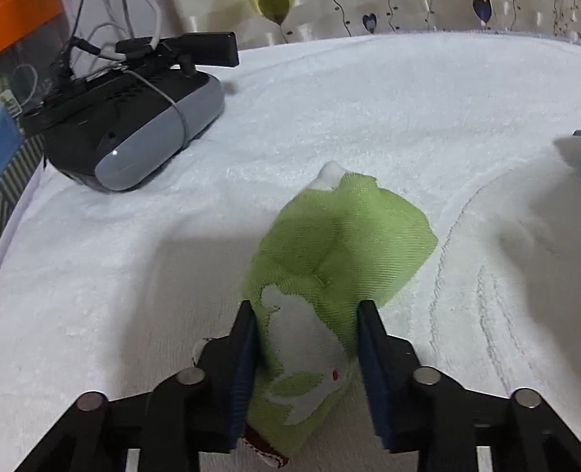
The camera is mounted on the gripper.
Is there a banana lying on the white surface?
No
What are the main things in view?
Green cloth, black gripper, black-and-grey device, cables, white sheet
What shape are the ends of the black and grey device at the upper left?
Rounded
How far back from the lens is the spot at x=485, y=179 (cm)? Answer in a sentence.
The estimated depth of the spot at x=485, y=179 from the camera is 17.8 centimetres.
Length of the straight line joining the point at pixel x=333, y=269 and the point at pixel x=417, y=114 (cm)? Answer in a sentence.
Going straight from the point at pixel x=333, y=269 to the point at pixel x=417, y=114 covers 16.7 centimetres.
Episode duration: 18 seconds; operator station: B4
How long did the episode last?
18 seconds
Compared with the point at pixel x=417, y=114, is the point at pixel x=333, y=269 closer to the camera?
Yep.
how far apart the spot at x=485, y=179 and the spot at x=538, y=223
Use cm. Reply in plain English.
Straight-line distance, the spot at x=485, y=179 to the spot at x=538, y=223: 4.3 centimetres.
